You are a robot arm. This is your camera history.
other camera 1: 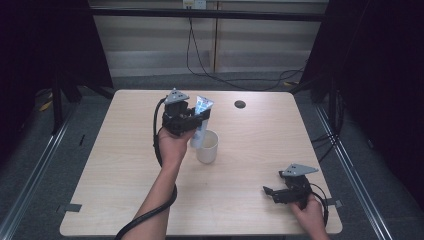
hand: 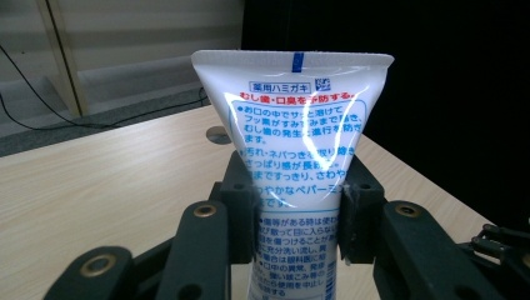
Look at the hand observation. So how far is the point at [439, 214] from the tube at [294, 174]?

Roughly 42.7 centimeters.

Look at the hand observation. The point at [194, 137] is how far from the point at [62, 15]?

Roughly 110.2 centimeters.

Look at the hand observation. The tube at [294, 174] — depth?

Roughly 8.2 centimeters.

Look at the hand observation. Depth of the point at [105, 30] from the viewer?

Roughly 123.6 centimeters.

